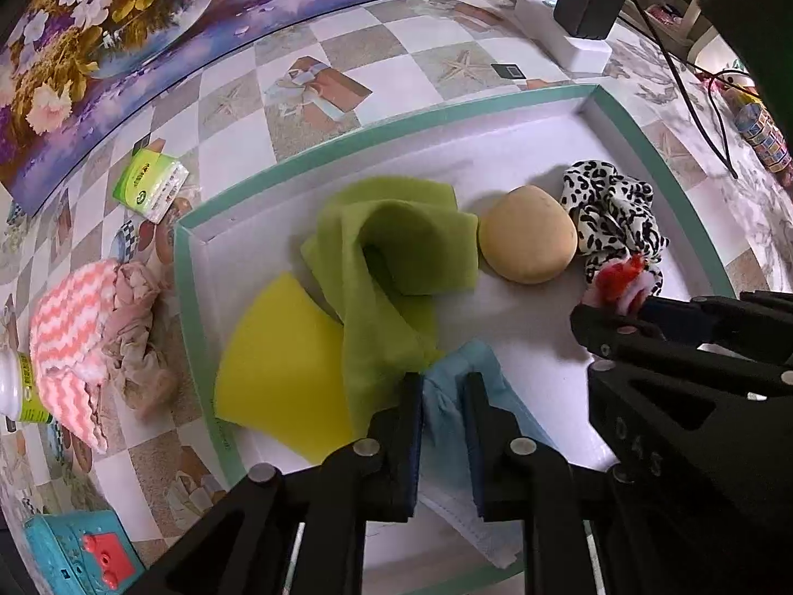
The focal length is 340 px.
**Would the yellow sponge be in the half of this photo touching the neighbouring image if the neighbour went on the right?
A) no
B) yes**
A

**If a scanner bar swept this photo starting at its right side, which would it pass over sooner, the yellow sponge or the leopard-print scrunchie?
A) the yellow sponge
B) the leopard-print scrunchie**
B

**Suppose two copies of the beige round puff slid sideways at the same speed in opposite directions. Which way, left or right, is the one that exits the photo first going?
A) left
B) right**
B

**Pulled directly away from the camera, would the charger lead the way ahead of the light blue face mask?
A) no
B) yes**
B

**If this photo were rotated a quarter turn clockwise, which part would the beige round puff end up in, bottom or top?
A) top
B) bottom**
B

**To crop the light blue face mask out of the photo while keeping the leopard-print scrunchie, which edge should you trim from: bottom or top?
A) top
B) bottom**
B

